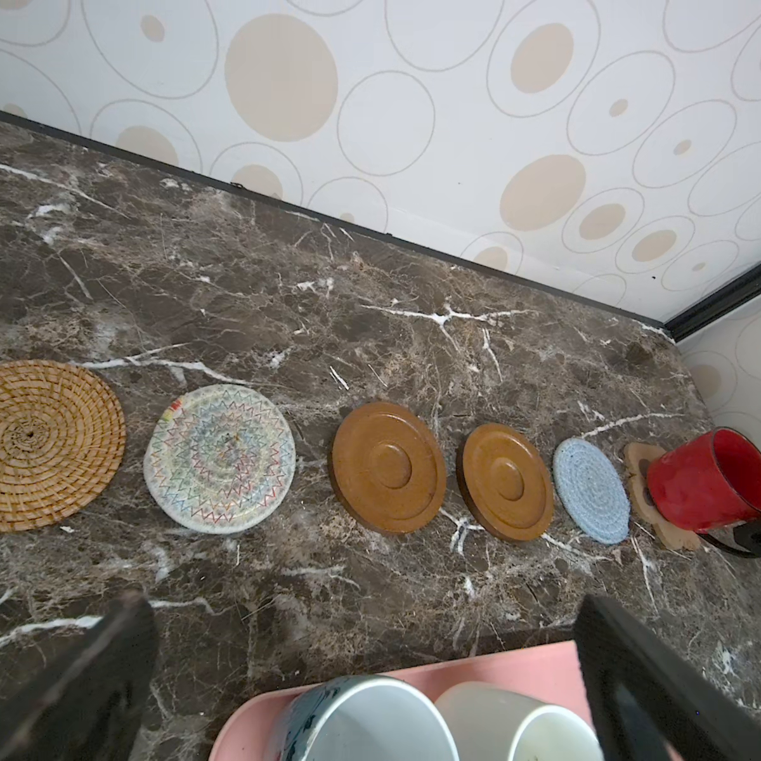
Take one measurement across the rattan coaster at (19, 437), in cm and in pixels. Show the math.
Actual size ≈ 10.5 cm
Opposite edges: (1, 363), (34, 527)
Size in pixels = √((34 - 1)² + (527 - 363)²) = 167 px
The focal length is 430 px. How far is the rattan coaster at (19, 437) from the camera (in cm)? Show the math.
Depth = focal length × actual size / size in pixels = 430 × 10.5 / 167 = 27.0 cm
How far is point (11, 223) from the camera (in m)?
0.331
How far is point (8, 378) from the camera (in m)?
0.278
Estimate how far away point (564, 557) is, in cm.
41.6
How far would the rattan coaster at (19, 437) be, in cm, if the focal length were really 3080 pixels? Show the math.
Depth = focal length × actual size / size in pixels = 3080 × 10.5 / 167 = 193.7 cm
